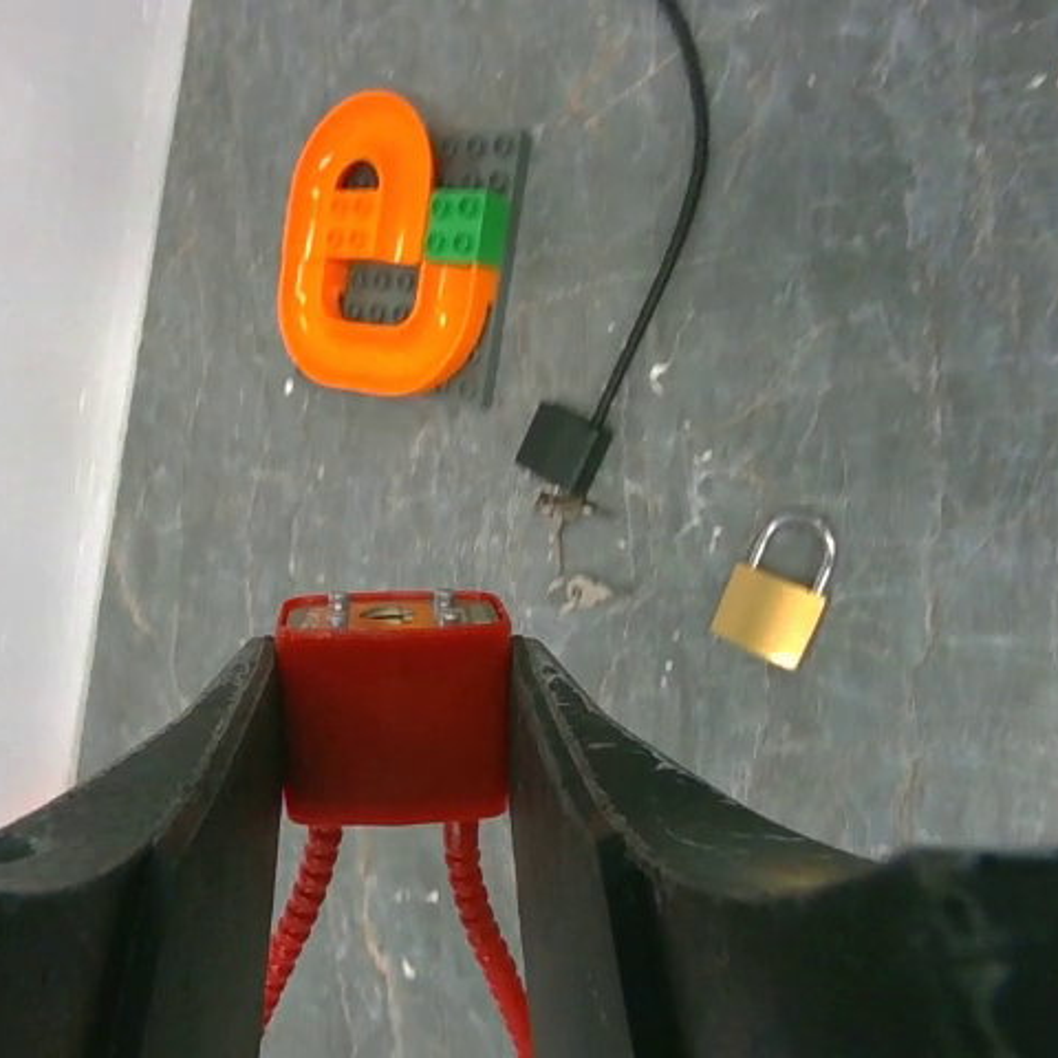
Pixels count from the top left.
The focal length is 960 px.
I'd like to know the width of the green brick. Give it in cm.
The real width of the green brick is roughly 3.6 centimeters.
Out of the dark grey studded baseplate and the red lock, which one is the farther away?
Looking at the dark grey studded baseplate and the red lock, the one further back is the dark grey studded baseplate.
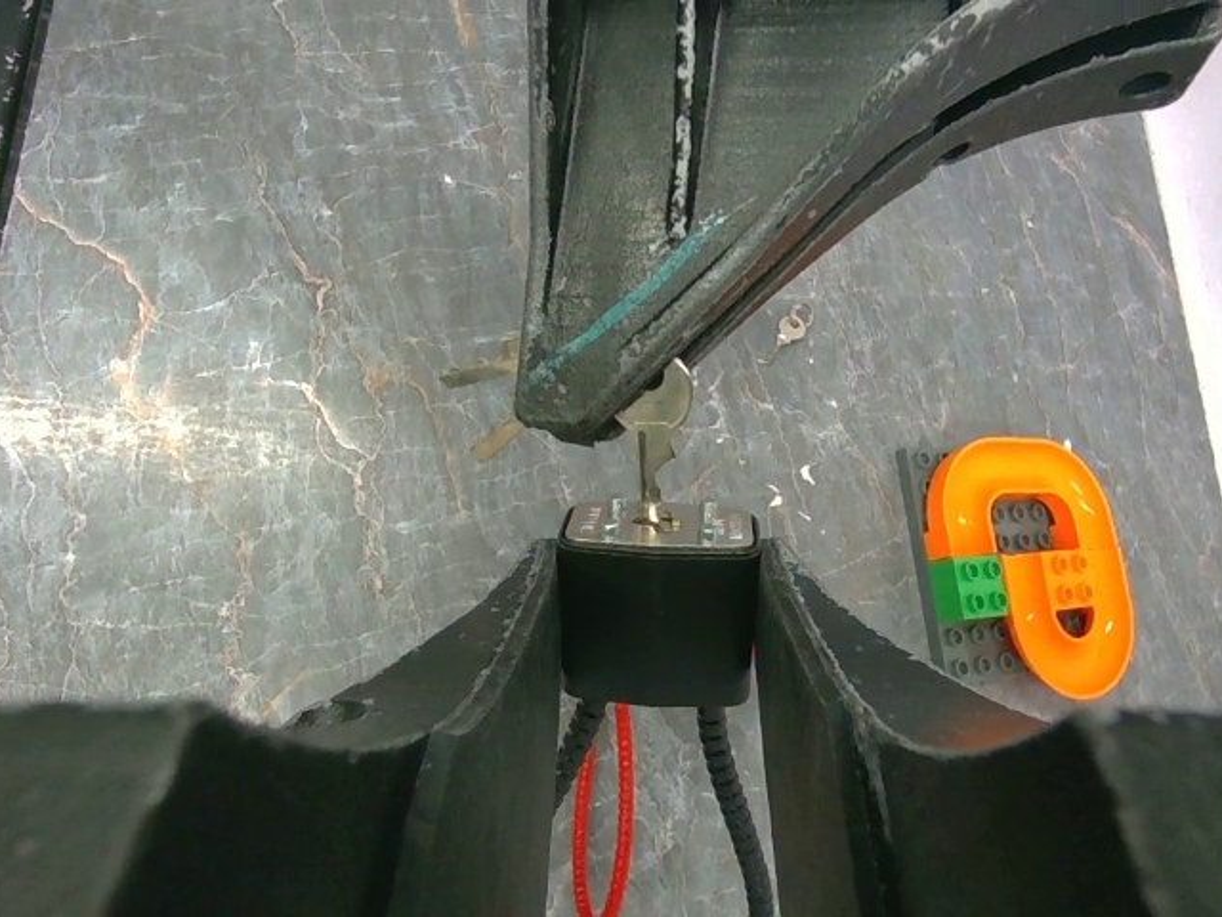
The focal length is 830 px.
Out of the green brick and the small black padlock, which one is the farther away?
Looking at the green brick and the small black padlock, the one further back is the green brick.
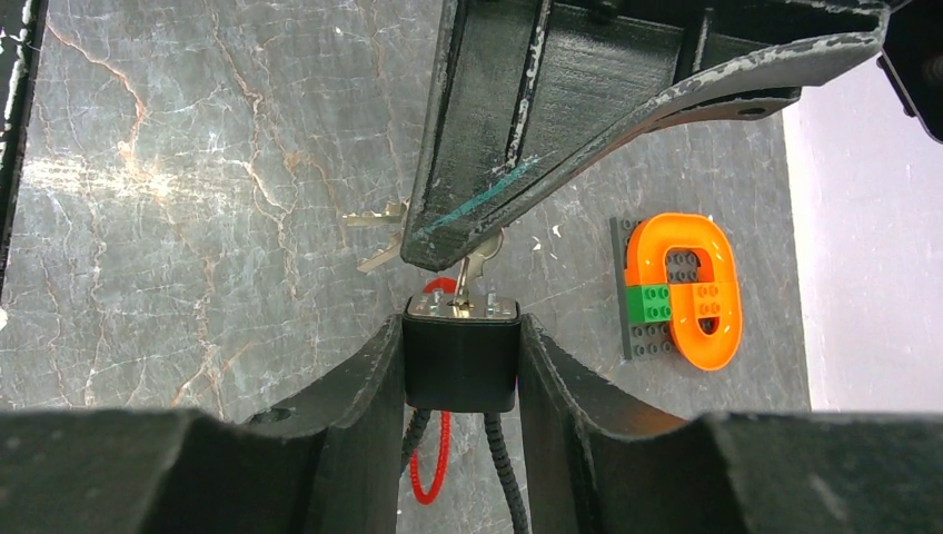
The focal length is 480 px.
Out of the small black padlock and the green brick, which one is the farther away?
Looking at the small black padlock and the green brick, the one further back is the green brick.
